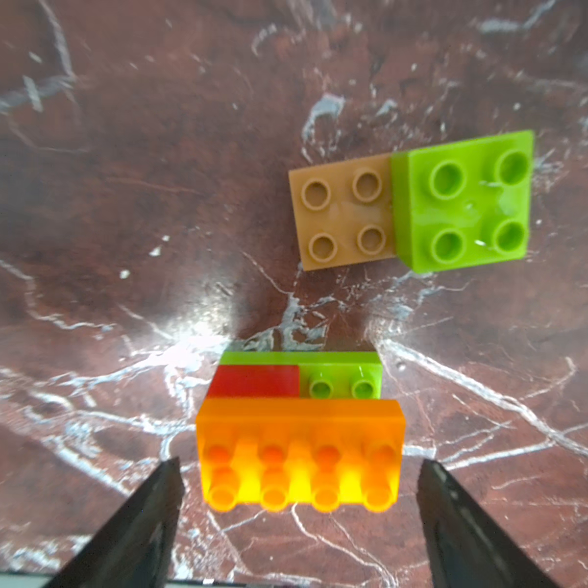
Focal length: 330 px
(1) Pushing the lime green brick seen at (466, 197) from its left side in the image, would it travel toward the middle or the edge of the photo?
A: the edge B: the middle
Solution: A
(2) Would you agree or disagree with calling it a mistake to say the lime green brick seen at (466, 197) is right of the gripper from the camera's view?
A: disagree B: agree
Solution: A
